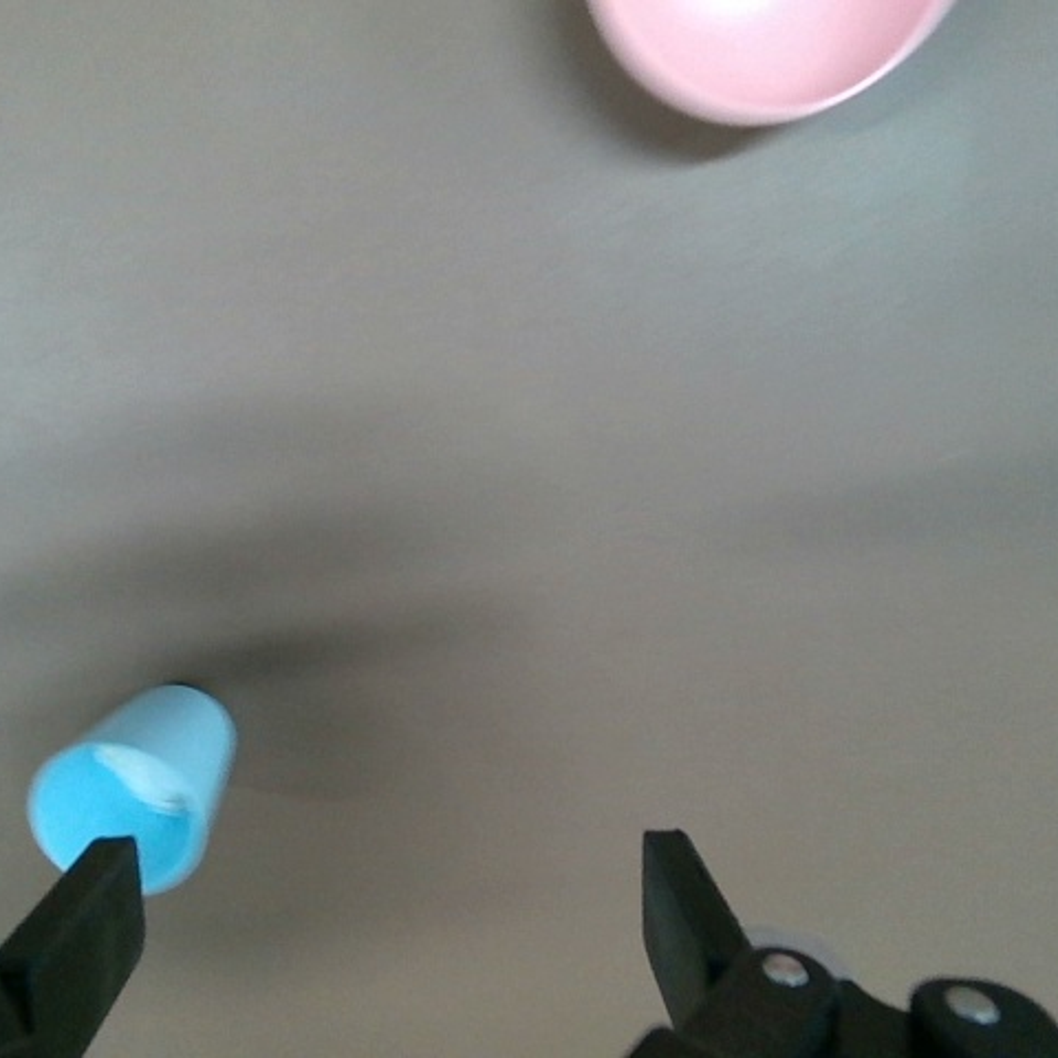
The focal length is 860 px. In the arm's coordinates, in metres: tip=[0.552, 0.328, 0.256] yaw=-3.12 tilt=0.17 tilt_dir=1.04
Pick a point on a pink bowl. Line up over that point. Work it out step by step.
Pink bowl: pixel (768, 45)
Where the gripper would land: (471, 522)
Gap right in the picture: about 0.119 m
Gap up in the picture: about 0.200 m
Picture right, in the arm's axes = (cos(yaw), sin(yaw)) = (cos(-3.12), sin(-3.12)) = (-1.000, -0.022)
Picture up, in the arm's axes = (-sin(yaw), cos(yaw)) = (0.022, -1.000)
Move = gap right * picture right + gap up * picture up = 0.119 * (-1.000, -0.022) + 0.200 * (0.022, -1.000) = (-0.115, -0.203) m
New position = tip + move = (0.552, 0.328) + (-0.115, -0.203) = (0.437, 0.125) m
Distance to move = sqrt((-0.115)^2 + (-0.203)^2) = 0.233 m
Lined up already (within 0.02 m)? 0.233 >= 0.02, so no
